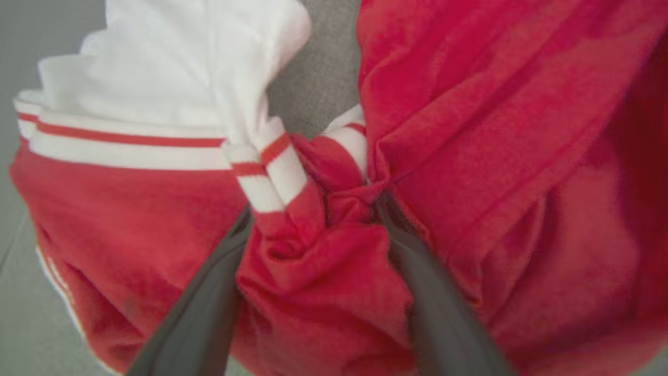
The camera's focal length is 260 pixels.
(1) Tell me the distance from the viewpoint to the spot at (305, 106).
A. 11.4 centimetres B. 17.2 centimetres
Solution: A
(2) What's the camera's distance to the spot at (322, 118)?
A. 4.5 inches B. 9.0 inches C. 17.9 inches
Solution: A
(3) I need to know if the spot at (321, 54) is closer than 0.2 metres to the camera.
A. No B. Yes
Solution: B
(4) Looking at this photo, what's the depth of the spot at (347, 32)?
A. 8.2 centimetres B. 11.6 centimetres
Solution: B
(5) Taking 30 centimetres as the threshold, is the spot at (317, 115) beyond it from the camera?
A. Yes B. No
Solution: B
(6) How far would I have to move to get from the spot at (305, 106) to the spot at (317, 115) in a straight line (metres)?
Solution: 0.007 metres
